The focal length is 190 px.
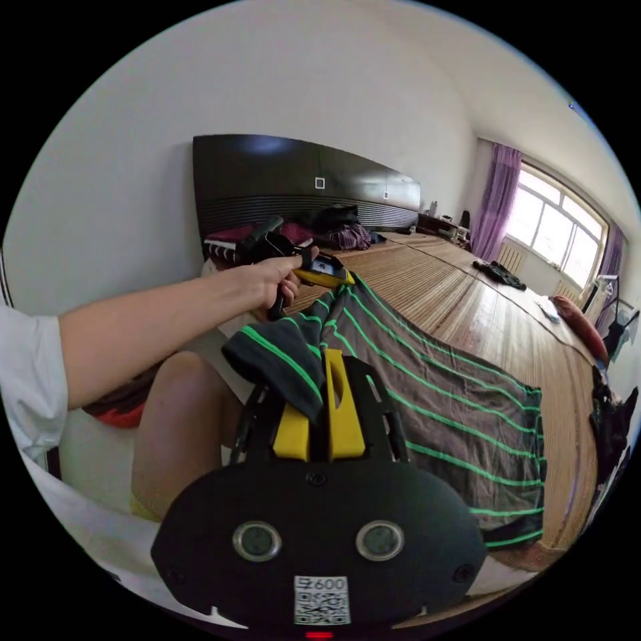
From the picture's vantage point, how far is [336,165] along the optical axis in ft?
3.313

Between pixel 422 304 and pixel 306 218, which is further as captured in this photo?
pixel 306 218

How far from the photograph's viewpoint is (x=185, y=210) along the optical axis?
0.740 m

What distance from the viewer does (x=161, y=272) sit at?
83.6 cm

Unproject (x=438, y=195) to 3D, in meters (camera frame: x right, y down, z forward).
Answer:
(1.788, -1.967, 2.039)

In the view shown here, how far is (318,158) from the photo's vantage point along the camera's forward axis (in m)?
0.916

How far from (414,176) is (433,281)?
1.835m

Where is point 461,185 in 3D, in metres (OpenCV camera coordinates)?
(2.771, -2.745, 2.338)

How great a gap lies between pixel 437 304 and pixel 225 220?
1.062 meters

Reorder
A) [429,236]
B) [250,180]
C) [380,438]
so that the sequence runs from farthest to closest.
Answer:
[429,236] → [250,180] → [380,438]

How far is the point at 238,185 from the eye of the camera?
0.771m

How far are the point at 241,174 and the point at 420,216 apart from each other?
223.3 cm

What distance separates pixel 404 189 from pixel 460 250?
0.840 metres

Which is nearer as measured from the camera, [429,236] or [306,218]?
[306,218]

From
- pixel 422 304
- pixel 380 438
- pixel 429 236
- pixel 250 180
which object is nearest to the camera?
pixel 380 438

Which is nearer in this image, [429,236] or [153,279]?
[153,279]

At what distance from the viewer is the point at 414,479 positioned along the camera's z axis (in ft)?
0.132

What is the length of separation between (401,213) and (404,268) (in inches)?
54.32

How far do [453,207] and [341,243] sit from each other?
3441 millimetres

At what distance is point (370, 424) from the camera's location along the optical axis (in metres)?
0.066

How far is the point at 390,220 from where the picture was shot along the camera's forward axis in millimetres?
1611

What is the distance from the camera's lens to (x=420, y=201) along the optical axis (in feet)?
6.123

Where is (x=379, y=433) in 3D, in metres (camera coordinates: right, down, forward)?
(0.023, 0.039, 0.062)
